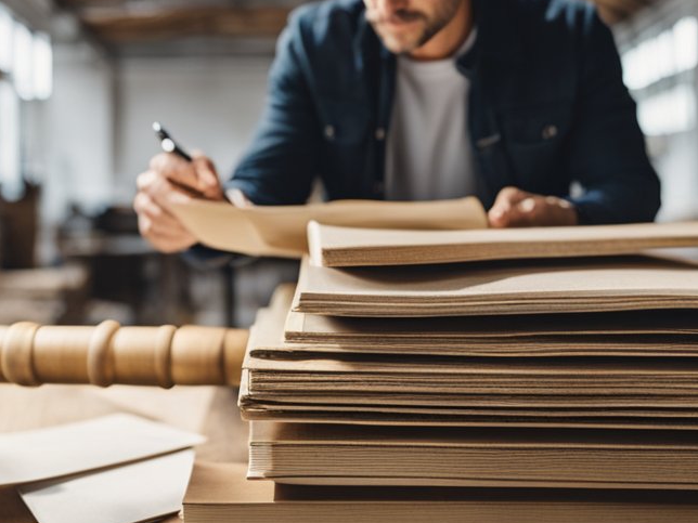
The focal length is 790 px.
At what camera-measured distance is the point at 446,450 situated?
47cm

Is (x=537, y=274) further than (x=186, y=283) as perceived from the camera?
No

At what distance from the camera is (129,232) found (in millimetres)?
7118

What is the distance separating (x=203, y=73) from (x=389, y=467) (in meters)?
16.4

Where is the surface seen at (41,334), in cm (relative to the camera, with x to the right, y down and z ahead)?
(-25, 6, 65)

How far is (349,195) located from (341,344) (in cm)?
110

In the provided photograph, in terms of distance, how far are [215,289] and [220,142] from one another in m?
7.56

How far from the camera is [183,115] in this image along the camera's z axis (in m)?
15.9

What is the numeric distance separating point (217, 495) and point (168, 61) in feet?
54.3

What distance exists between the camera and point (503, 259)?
576mm

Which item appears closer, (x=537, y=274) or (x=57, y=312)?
(x=537, y=274)

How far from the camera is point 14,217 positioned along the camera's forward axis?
730cm

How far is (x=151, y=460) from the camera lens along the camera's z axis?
0.67 meters

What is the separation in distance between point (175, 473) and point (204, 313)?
22.7ft

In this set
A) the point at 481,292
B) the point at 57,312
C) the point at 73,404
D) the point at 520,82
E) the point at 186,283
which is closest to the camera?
the point at 481,292

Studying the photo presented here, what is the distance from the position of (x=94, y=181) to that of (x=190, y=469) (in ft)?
51.0

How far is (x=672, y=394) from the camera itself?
0.47m

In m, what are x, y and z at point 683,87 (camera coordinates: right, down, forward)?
(5.08, -2.65, 11.74)

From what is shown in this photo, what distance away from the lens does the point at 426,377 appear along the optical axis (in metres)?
0.46

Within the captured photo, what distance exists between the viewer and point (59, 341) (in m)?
0.64

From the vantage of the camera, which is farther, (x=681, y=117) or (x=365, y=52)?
(x=681, y=117)

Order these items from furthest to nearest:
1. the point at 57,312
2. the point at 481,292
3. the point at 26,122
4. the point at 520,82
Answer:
1. the point at 26,122
2. the point at 57,312
3. the point at 520,82
4. the point at 481,292

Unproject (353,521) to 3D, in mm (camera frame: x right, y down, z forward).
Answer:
(3, 153, 479)
